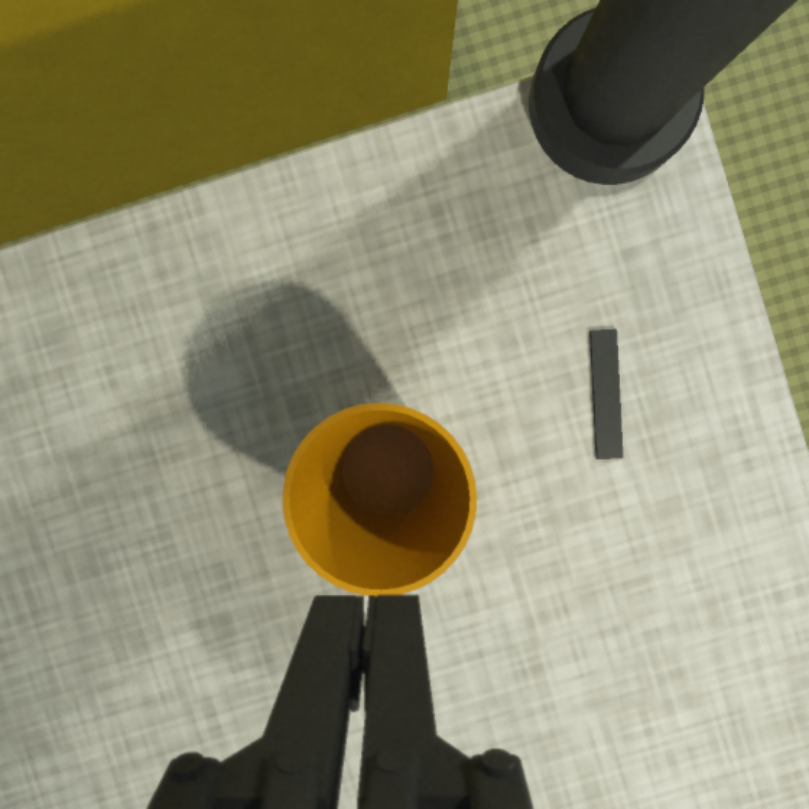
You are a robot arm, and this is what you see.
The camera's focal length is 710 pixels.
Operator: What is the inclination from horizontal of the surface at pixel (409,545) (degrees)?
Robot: 83°.
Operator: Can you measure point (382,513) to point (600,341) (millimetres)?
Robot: 154 mm.
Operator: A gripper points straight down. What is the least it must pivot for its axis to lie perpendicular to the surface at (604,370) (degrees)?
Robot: 0°.
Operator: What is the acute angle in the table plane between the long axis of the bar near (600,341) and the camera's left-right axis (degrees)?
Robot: 87°.
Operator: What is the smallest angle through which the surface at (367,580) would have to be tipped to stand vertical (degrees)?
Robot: 7°.
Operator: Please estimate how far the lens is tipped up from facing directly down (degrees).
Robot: 2°.
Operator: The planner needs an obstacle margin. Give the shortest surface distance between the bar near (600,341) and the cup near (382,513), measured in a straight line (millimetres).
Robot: 87 mm.
